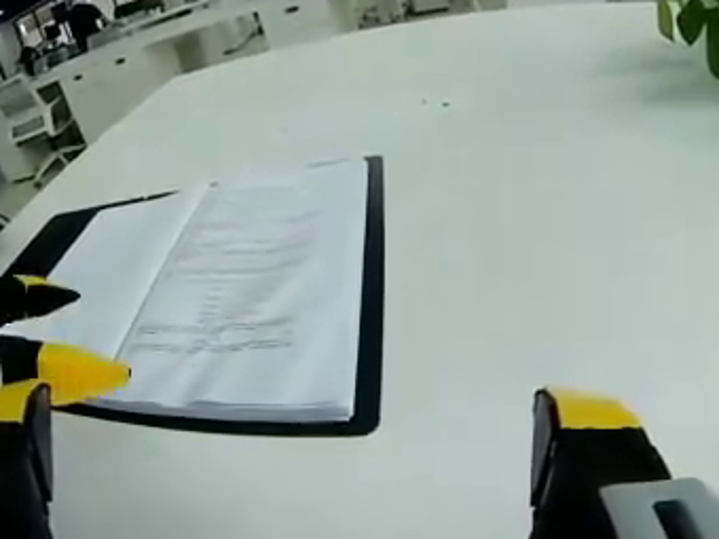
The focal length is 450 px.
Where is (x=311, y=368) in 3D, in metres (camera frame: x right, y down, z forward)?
(-0.028, 0.062, 0.271)

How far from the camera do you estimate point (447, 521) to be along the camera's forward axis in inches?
7.73

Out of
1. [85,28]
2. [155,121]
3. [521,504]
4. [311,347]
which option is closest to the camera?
[521,504]

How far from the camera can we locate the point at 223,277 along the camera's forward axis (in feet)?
1.17

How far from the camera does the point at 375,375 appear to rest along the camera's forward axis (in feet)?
0.89

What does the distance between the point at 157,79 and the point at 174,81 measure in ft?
5.24

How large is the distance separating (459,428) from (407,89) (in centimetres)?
52.3

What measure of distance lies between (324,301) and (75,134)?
10.570ft

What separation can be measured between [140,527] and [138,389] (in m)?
0.10

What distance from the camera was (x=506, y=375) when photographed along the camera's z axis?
0.25 meters

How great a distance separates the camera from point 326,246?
1.185 feet

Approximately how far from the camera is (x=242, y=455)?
243 mm

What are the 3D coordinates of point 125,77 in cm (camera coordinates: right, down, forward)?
(-137.7, -113.1, 221.5)

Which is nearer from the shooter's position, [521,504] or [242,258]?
[521,504]

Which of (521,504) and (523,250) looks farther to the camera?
(523,250)

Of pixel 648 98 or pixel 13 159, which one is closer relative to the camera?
pixel 648 98

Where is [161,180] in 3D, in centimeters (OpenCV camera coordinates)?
(-26.8, -11.8, 55.6)

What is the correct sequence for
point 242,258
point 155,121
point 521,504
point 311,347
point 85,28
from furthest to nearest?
point 85,28 > point 155,121 > point 242,258 > point 311,347 > point 521,504

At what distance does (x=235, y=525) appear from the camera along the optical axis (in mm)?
208

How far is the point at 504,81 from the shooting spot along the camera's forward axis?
579 millimetres

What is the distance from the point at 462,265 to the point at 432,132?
23.0cm

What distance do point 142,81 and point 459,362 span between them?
8.759ft

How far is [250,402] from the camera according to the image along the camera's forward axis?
258 millimetres
